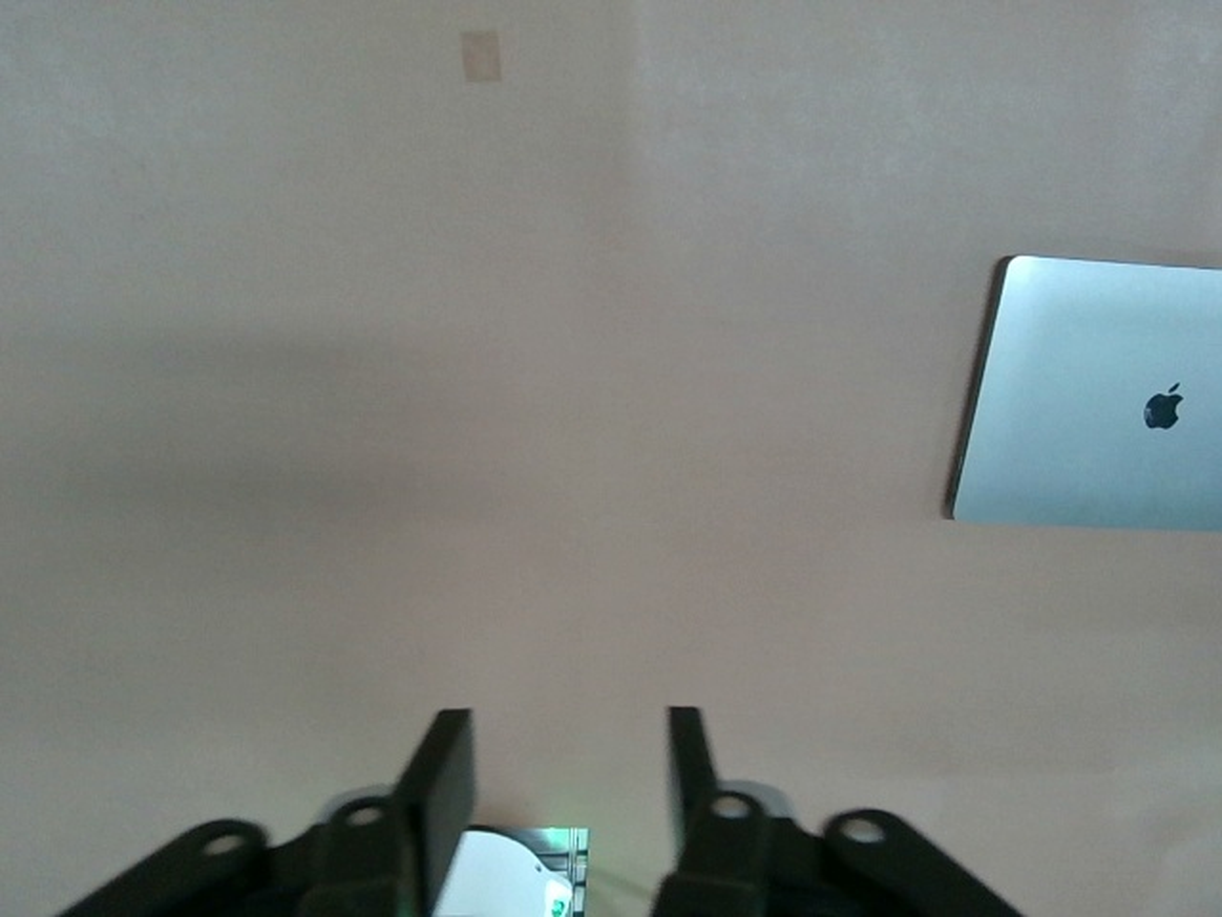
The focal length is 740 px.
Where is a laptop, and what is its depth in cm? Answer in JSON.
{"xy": [1093, 428], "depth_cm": 58.2}
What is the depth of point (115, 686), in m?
0.606
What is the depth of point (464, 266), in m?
0.517
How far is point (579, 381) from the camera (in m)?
0.549
